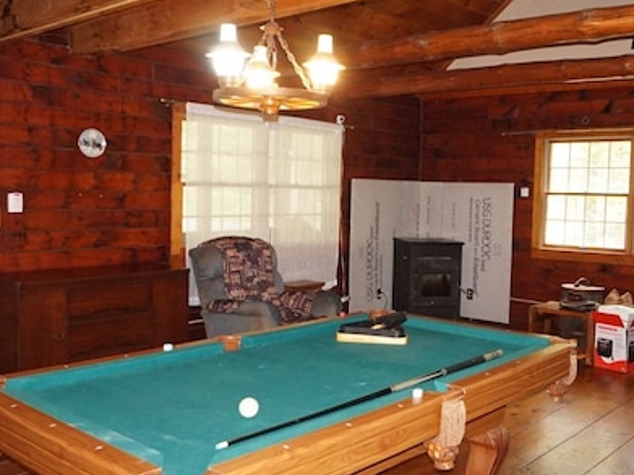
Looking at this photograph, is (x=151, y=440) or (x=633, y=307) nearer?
(x=151, y=440)

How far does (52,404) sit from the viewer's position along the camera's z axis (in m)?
2.24

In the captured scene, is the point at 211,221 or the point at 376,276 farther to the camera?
the point at 376,276

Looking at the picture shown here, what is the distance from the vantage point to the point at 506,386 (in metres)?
2.63

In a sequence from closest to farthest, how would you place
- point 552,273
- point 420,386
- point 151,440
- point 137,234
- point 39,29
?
point 151,440 → point 420,386 → point 39,29 → point 137,234 → point 552,273

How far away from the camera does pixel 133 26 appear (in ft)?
14.3

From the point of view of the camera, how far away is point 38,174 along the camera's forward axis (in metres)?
4.94

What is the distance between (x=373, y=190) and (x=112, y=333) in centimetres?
352

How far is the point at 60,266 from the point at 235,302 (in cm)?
127

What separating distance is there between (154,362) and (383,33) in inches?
193

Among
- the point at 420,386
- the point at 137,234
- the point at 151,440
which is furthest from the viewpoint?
the point at 137,234

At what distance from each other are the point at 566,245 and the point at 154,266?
418 cm

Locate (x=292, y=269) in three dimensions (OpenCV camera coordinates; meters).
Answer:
(-0.22, 0.30, 6.56)

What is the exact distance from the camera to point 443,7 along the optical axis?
21.8 feet

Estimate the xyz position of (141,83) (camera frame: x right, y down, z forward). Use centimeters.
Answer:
(-134, -119, 545)

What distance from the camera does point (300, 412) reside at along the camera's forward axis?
7.13 ft

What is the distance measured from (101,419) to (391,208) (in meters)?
5.78

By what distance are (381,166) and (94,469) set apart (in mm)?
6030

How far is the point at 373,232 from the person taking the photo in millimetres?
7431

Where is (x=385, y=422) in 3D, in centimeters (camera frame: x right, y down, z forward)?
(21, 56, 208)

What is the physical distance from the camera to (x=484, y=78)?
583 centimetres

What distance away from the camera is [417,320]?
12.4 feet

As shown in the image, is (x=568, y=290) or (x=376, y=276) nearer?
(x=568, y=290)
